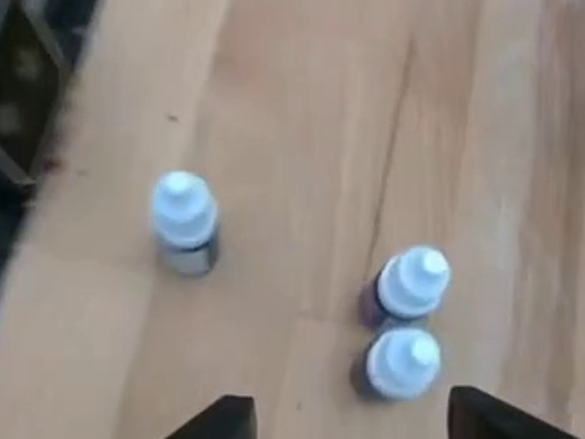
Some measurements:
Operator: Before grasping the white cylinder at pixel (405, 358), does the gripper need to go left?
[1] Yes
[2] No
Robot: 2
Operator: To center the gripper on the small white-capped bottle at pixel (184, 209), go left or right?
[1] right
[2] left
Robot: 2
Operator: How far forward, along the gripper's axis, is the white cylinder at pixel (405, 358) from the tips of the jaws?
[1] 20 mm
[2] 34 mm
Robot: 2
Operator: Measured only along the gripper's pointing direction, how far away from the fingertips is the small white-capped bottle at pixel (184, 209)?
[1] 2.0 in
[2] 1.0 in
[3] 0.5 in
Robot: 1
